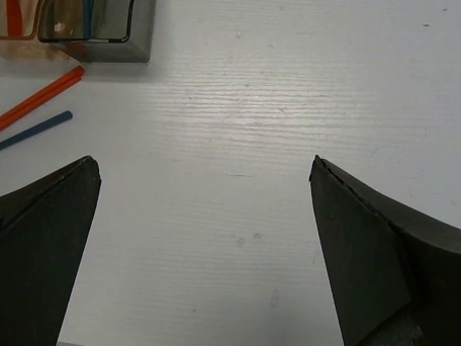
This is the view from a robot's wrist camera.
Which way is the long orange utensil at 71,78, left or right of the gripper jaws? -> Looks like left.
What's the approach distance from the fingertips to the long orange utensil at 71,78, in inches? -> Around 7.5 in forward.
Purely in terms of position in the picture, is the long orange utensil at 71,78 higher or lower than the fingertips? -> The long orange utensil at 71,78 is higher in the picture.
